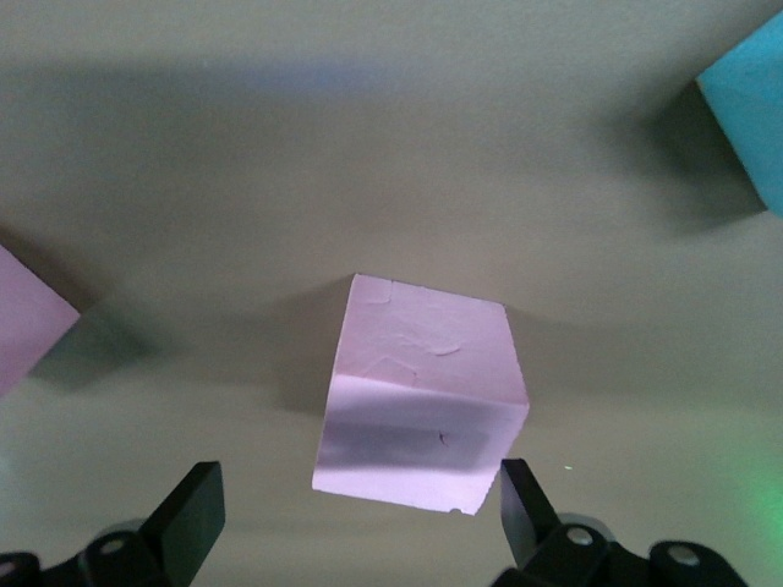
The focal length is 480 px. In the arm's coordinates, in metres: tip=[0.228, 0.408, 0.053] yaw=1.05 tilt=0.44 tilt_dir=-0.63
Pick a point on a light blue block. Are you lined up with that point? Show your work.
Light blue block: at (740, 84)
Going straight down, the gripper lands at: (363, 467)
Gap right in the image ≈ 0.104 m
Gap up in the image ≈ 0.118 m
Image right, in the arm's axes = (cos(yaw), sin(yaw)) = (cos(1.05), sin(1.05)) = (0.498, 0.867)
Image up, in the arm's axes = (-sin(yaw), cos(yaw)) = (-0.867, 0.498)
Move = gap right * image right + gap up * image up = 0.104 * (0.498, 0.867) + 0.118 * (-0.867, 0.498) = (-0.051, 0.149) m
New position = tip + move = (0.228, 0.408) + (-0.051, 0.149) = (0.177, 0.557) m
Distance to move = sqrt((-0.051)^2 + 0.149^2) = 0.157 m
Lined up (within 0.02 m)? 0.157 >= 0.02, so no
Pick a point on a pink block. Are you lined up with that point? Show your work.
Pink block: at (428, 400)
Going straight down, the gripper lands at: (363, 467)
Gap right in the image ≈ 0.021 m
Gap up in the image ≈ 0.034 m
Image right, in the arm's axes = (cos(yaw), sin(yaw)) = (cos(1.05), sin(1.05)) = (0.498, 0.867)
Image up, in the arm's axes = (-sin(yaw), cos(yaw)) = (-0.867, 0.498)
Move = gap right * image right + gap up * image up = 0.021 * (0.498, 0.867) + 0.034 * (-0.867, 0.498) = (-0.019, 0.035) m
New position = tip + move = (0.228, 0.408) + (-0.019, 0.035) = (0.209, 0.443) m
Distance to move = sqrt((-0.019)^2 + 0.035^2) = 0.040 m
Lined up (within 0.02 m)? 0.040 >= 0.02, so no
